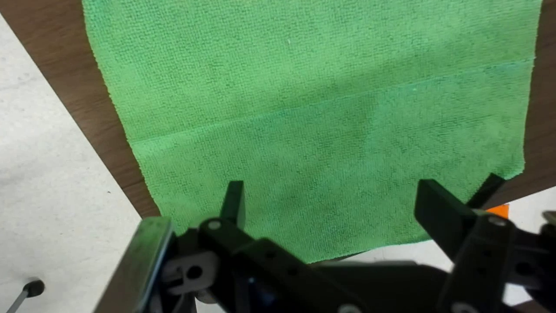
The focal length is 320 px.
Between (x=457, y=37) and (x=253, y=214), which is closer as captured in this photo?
(x=457, y=37)

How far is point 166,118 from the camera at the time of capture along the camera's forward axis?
221mm

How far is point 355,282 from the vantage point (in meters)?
0.09

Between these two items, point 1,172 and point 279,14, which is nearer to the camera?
point 279,14

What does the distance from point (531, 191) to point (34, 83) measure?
109.3 centimetres

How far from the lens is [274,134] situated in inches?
9.11

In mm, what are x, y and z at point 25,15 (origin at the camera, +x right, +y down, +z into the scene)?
(-151, -85, 190)

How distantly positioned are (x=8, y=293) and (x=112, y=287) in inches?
59.90

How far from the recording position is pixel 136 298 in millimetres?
78

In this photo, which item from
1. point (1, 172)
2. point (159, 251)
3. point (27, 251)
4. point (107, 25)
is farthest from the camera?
point (27, 251)

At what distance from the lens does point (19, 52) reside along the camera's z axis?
2.745 ft

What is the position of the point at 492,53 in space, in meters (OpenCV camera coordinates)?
(0.147, -0.072, 0.220)

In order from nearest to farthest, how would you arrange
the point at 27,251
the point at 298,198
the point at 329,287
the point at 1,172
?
the point at 329,287 < the point at 298,198 < the point at 1,172 < the point at 27,251

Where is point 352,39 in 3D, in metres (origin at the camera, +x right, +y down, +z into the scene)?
(0.048, -0.077, 0.208)

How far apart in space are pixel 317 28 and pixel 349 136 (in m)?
0.08

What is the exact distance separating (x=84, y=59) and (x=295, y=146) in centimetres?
15.0

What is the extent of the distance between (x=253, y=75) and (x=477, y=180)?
0.20m

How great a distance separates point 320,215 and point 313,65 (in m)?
0.12

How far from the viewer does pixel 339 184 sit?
25.2cm

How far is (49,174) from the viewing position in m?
0.99

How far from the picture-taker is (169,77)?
20.9cm

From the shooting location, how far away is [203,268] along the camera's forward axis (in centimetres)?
10.4

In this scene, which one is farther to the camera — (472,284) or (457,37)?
(457,37)
